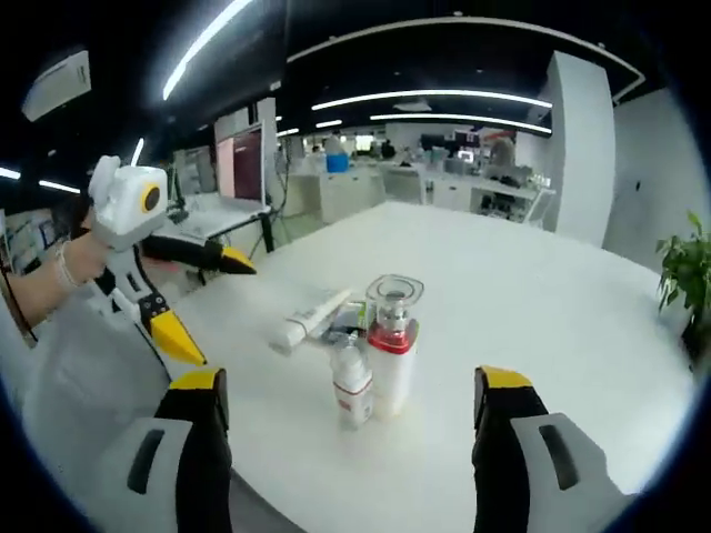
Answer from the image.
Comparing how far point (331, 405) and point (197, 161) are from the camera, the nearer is point (331, 405).
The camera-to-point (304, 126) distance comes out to 450 centimetres.
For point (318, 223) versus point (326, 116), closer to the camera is point (318, 223).
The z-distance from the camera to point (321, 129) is 456 centimetres.
